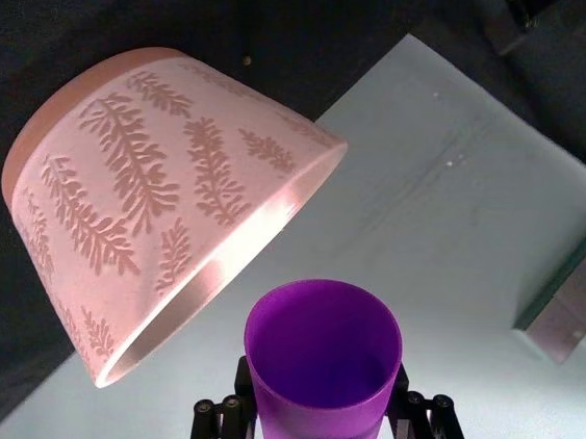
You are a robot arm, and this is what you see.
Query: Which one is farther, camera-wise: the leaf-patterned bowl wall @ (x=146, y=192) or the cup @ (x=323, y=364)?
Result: I think the cup.
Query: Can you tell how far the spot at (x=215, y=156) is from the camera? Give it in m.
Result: Approximately 0.12 m.
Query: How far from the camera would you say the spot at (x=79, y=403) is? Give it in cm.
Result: Looks like 69 cm.
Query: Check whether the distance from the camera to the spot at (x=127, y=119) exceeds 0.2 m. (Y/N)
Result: N.
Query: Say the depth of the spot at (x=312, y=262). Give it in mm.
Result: Approximately 744 mm.
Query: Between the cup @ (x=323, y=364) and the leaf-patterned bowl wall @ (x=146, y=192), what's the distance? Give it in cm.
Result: About 10 cm, straight-line.
